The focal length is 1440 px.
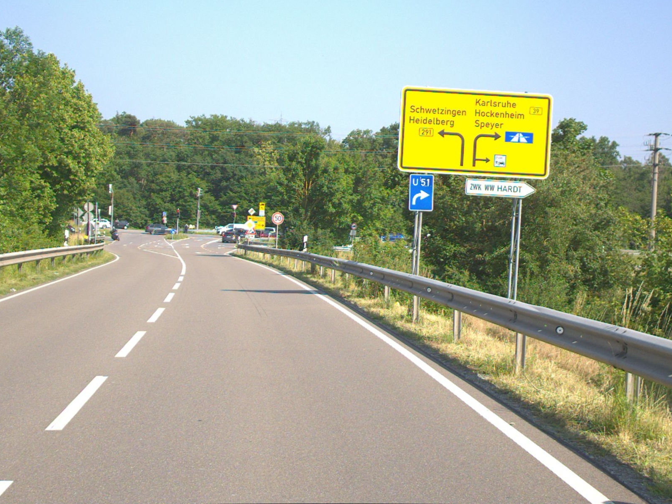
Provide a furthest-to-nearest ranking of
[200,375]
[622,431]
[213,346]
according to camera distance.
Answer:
1. [213,346]
2. [200,375]
3. [622,431]

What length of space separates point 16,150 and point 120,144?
58.7ft

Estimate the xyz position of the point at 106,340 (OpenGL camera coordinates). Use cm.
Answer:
(-296, -114, -1856)

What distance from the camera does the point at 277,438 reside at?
10.2m

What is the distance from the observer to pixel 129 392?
12.9 meters

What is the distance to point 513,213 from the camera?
36175mm

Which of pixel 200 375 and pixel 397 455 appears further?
pixel 200 375

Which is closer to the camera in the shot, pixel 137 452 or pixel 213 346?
pixel 137 452

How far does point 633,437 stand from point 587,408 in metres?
1.06

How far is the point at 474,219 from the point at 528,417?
2994cm

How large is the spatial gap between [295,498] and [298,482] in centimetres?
43

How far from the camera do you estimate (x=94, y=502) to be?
7893mm

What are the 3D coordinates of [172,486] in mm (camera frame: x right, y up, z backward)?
(-947, -1353, -8328)

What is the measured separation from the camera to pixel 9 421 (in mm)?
11023

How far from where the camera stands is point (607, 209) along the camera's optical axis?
1482 inches

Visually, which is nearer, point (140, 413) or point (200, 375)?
point (140, 413)

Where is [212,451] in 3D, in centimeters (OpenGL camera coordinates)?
(-83, -134, -968)

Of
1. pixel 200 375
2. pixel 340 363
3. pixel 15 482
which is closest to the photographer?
pixel 15 482

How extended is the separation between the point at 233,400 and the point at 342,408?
1060 millimetres

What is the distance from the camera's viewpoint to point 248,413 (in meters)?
11.6

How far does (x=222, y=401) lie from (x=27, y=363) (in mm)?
4172

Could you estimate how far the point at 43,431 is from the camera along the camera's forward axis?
412 inches

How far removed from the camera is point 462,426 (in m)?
10.9
